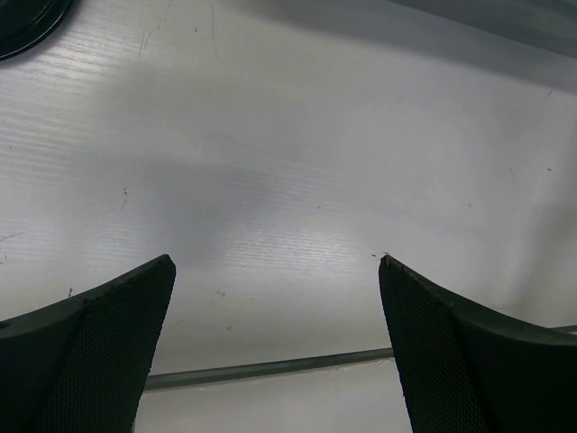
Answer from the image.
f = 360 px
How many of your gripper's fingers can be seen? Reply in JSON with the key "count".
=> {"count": 2}
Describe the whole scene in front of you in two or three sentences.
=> A pale, mostly empty surface with scratches and small dark marks fills most of the view. A rounded black object is cut off by the top left corner, a grey band crosses the top right, and a narrow grey strip runs along the lower part. My two dark gripper fingers reach in from the bottom corners.
So how far away from us is the spot at (518,16) in this picture? (in centimetres) A rough figure will do. Just the number.
=> 32
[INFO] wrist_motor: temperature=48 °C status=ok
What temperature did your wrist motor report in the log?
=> 48 °C
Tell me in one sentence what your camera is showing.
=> My camera shows two dark, textured gripper fingers over a scuffed pale surface, with a rounded black object partly in view at the top left.
